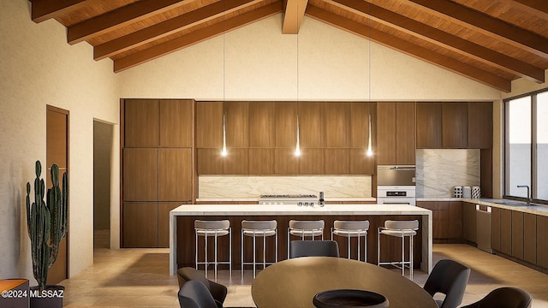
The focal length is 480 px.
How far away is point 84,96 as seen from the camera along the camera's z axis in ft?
21.9

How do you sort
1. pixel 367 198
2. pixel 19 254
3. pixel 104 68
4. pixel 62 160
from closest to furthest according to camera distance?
pixel 19 254 < pixel 62 160 < pixel 104 68 < pixel 367 198

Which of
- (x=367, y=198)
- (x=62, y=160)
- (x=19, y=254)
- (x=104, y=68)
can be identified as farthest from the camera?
(x=367, y=198)

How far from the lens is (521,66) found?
7.17 metres

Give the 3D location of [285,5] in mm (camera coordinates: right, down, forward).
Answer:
(194, -2496, 8000)

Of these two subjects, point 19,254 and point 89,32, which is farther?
point 89,32

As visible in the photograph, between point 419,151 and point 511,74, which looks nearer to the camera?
point 511,74

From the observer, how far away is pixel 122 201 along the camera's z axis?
841 centimetres

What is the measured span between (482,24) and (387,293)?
4543 millimetres

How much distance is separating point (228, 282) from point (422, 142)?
4.80m

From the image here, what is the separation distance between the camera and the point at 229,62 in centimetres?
844

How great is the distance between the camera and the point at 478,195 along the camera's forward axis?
8867 mm

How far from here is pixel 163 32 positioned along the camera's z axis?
717 cm

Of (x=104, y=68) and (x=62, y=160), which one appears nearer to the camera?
(x=62, y=160)

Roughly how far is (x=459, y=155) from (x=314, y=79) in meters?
3.27

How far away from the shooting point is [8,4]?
15.0 ft

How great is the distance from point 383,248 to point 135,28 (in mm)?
4775

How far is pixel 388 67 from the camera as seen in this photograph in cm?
855

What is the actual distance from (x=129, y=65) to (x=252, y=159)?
2.77 metres

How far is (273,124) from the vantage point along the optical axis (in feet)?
29.1

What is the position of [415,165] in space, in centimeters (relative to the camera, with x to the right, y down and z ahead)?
(262, 21, 880)

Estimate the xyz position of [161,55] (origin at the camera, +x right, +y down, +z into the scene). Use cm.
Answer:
(-194, -170, 819)

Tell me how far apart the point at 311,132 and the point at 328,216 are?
8.53 feet
